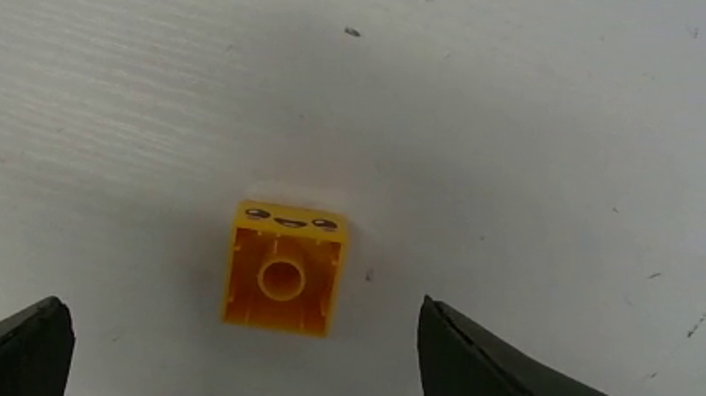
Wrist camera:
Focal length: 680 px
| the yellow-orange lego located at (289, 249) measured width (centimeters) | 3.1 |
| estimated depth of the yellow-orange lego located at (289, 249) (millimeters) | 187 |
